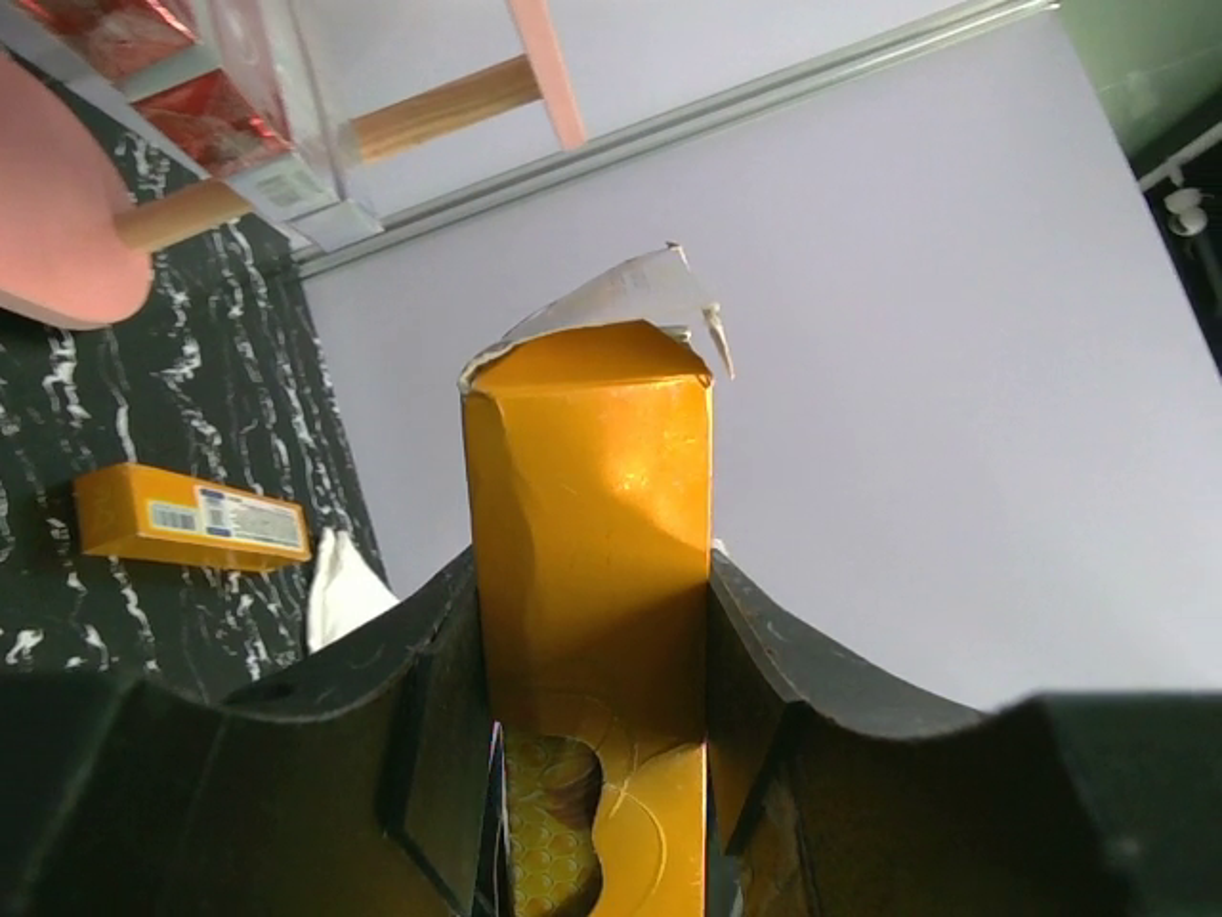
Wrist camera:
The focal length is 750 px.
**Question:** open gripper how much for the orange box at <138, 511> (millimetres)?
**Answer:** About 60 millimetres across.

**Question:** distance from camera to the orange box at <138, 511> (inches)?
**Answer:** Looks like 17.2 inches.

